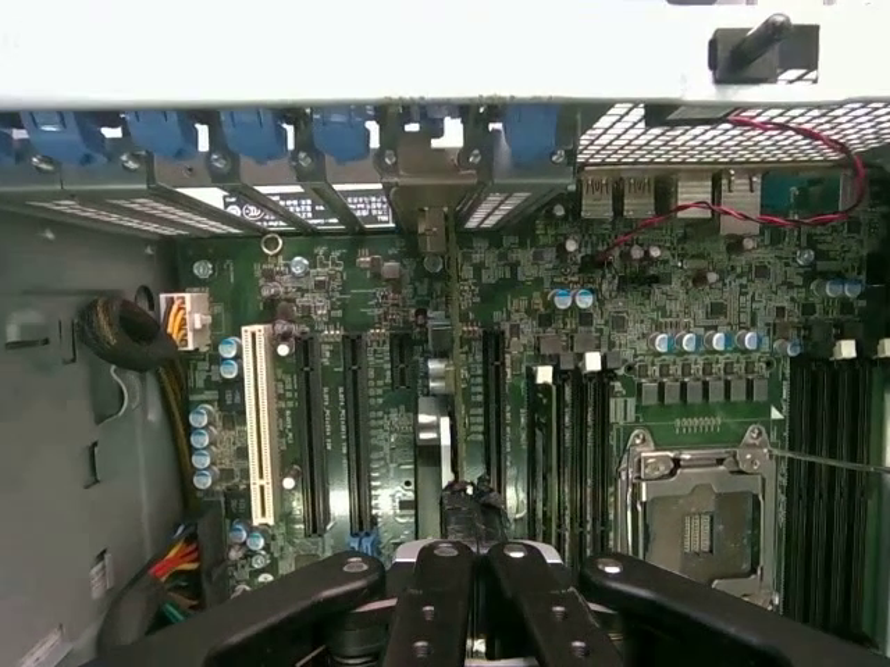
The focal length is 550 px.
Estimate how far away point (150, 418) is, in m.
0.224
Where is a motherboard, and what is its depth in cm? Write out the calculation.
Pixel: (609, 392)
Endpoints: (189, 378), (866, 395)
Size in the image = √((866 − 189)² + (395 − 378)²) = 677 px
Actual size ≈ 30.9 cm
Distance = focal length × actual size ÷ size in the image = 550 × 30.9 ÷ 677 = 25.1 cm
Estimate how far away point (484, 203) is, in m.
0.165
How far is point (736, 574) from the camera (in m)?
0.258
